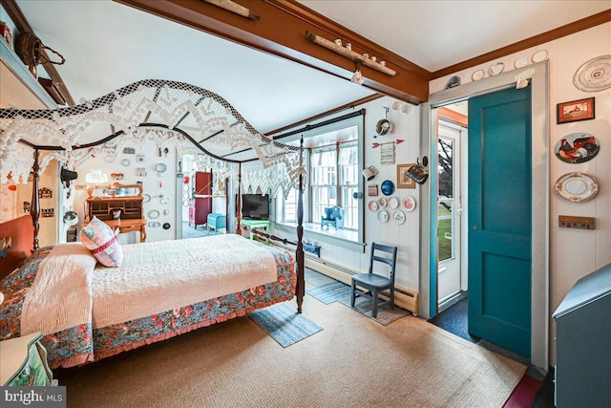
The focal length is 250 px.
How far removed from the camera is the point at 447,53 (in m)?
2.15

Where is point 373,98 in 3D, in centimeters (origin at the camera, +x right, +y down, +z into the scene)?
(84, -129, 308)

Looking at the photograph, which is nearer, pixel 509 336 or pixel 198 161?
pixel 509 336

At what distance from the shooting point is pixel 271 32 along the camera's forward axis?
1.48m

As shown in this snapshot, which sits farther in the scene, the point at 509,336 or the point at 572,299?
the point at 509,336

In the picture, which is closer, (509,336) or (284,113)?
(509,336)

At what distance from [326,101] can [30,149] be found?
3.07m

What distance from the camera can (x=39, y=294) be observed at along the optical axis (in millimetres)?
1542

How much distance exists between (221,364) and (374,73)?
2597mm

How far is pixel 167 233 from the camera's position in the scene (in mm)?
5020

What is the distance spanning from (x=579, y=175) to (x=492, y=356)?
1535mm

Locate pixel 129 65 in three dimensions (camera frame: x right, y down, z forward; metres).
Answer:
(-1.65, -1.30, 2.34)

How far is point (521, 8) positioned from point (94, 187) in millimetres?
5816

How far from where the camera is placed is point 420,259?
2635mm

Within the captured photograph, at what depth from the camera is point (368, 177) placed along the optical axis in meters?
3.12

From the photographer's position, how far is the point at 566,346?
1256mm

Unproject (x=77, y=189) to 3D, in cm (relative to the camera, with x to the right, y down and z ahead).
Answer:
(-386, -24, 423)

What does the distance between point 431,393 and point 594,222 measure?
160 cm

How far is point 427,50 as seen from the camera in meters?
2.08

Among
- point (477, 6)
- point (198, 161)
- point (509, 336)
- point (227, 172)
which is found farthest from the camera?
point (227, 172)

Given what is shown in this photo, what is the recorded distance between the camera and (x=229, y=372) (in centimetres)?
185

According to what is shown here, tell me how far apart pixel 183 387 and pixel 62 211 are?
11.4ft

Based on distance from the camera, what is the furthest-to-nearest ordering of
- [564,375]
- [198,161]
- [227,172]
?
[227,172]
[198,161]
[564,375]
